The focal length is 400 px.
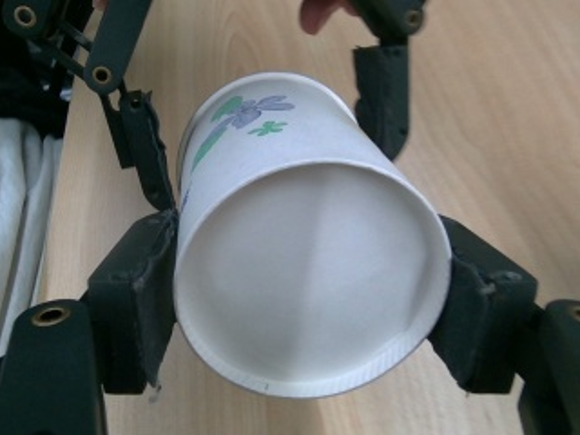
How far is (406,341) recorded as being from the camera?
0.273ft

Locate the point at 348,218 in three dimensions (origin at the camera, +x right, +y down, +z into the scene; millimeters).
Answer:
(11, 0, 74)

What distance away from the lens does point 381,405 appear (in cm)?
17.3

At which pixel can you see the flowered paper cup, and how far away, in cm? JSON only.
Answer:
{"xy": [303, 263], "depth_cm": 7.6}

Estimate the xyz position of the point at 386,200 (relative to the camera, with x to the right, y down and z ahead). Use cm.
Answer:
(1.8, -0.3, 7.3)

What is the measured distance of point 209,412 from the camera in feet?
0.57

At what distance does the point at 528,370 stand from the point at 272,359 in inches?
1.82

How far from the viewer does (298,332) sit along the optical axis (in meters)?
0.08

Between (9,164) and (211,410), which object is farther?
(9,164)

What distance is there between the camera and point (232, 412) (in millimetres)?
172

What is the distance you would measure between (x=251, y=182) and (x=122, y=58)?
0.07m

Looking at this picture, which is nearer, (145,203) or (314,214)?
(314,214)

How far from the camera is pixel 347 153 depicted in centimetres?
7.0

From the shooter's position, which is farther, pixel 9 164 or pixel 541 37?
pixel 541 37

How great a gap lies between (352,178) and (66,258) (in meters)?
0.20

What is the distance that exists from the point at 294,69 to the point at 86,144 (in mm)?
150

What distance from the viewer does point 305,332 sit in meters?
0.08

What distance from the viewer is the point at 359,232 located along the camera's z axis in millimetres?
76
